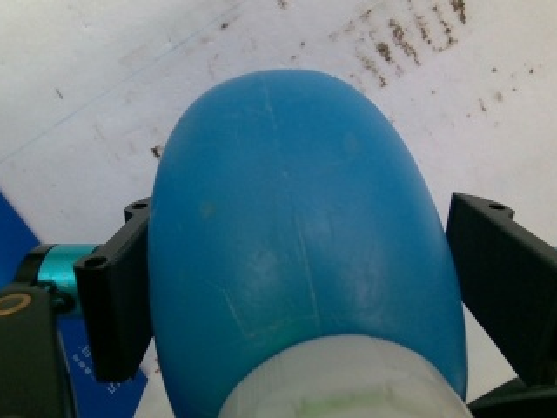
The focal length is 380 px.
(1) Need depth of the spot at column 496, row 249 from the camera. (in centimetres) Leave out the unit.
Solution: 8.6
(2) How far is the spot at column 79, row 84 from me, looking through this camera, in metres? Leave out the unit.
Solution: 0.197
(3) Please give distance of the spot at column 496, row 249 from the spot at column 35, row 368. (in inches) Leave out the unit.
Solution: 3.6
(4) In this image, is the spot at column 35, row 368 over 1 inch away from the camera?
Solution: Yes
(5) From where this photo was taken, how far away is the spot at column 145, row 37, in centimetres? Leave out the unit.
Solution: 19.3
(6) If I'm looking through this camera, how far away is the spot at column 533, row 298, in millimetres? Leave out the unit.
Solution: 75
